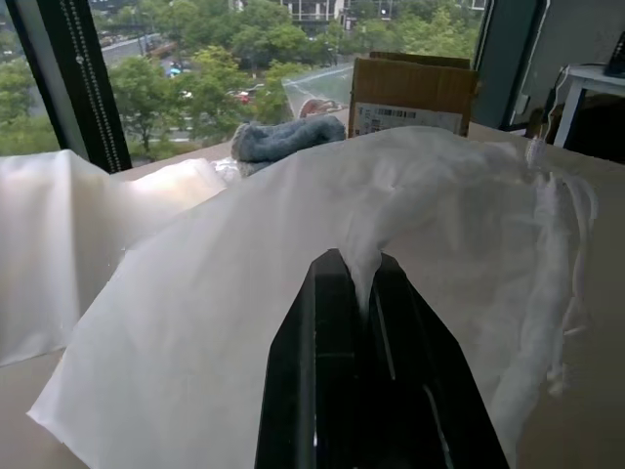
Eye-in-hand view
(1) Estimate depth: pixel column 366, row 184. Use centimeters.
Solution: about 12.0cm
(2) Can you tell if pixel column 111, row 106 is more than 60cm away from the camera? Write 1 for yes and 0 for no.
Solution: 1
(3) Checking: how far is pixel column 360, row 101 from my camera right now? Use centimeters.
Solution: about 46.0cm
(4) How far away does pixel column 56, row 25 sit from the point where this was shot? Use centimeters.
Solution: about 64.7cm
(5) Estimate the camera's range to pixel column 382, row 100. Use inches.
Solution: about 17.8in
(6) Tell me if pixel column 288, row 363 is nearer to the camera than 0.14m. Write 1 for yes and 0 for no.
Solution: 1
